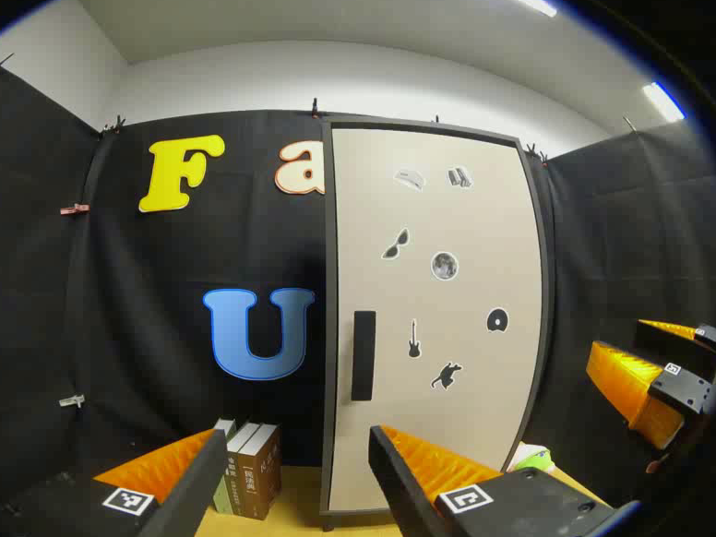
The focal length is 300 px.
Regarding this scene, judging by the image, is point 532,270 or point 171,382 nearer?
point 532,270

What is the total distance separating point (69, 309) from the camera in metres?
0.537

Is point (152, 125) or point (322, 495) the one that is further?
point (152, 125)

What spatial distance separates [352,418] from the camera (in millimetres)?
412

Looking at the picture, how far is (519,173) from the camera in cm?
49.6

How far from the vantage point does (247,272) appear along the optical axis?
2.707 ft

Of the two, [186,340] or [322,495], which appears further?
[186,340]

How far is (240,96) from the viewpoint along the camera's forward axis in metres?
0.925

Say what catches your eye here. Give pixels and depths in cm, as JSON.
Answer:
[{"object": "dark handle", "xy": [363, 355], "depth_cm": 40.0}, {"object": "cabinet", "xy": [436, 316], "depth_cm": 44.4}]

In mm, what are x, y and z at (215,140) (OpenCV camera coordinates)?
(-463, -522, 852)

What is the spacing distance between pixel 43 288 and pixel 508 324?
3.574 feet

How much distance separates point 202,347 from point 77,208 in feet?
2.182

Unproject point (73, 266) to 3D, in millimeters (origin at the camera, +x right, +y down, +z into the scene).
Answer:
(-830, -34, 571)

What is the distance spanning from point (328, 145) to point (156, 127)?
82.8 cm

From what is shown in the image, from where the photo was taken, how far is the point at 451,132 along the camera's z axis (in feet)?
1.620

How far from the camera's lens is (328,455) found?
399mm

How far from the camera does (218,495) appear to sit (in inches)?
16.22

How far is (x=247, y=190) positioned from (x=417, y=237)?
0.638 meters
